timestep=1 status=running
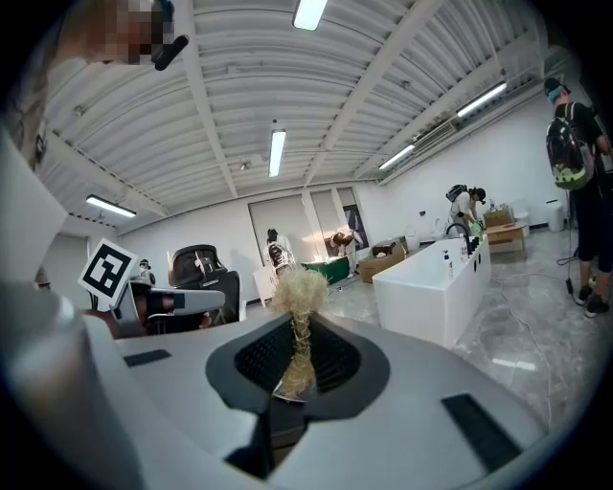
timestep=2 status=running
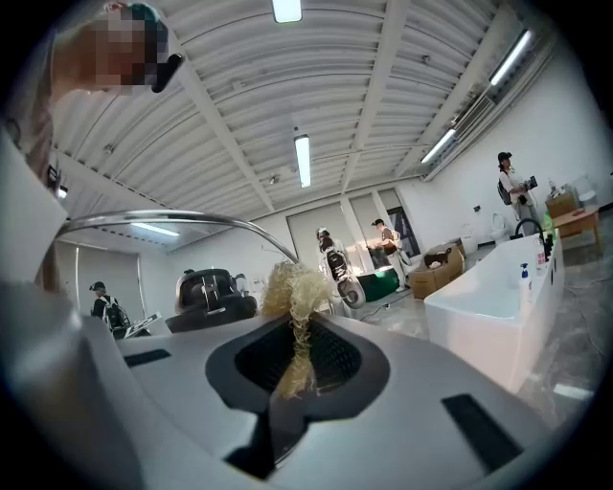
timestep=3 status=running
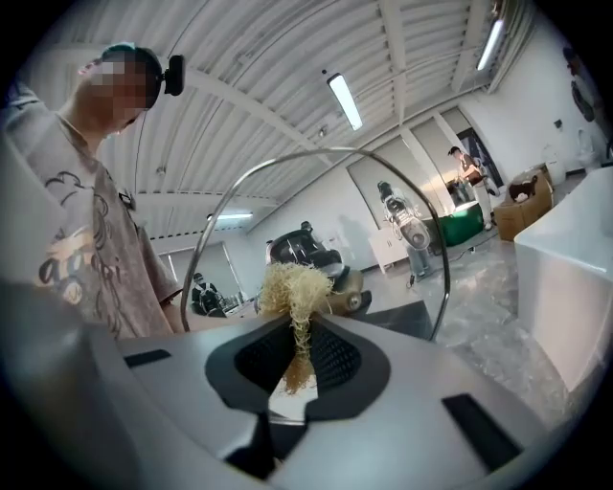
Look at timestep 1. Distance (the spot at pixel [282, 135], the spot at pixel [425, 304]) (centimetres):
238
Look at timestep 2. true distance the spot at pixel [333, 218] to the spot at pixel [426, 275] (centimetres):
260
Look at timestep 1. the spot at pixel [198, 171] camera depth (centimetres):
223
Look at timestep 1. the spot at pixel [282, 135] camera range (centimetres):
170
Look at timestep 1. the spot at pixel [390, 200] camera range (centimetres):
468
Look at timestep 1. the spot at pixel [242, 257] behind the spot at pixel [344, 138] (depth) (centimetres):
93
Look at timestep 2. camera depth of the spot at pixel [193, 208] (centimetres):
265
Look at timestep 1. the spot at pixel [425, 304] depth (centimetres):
77
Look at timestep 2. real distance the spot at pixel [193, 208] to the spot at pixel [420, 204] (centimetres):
594
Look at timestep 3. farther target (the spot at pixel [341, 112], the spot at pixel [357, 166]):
spot at pixel [357, 166]
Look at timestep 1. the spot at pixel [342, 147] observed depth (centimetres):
287
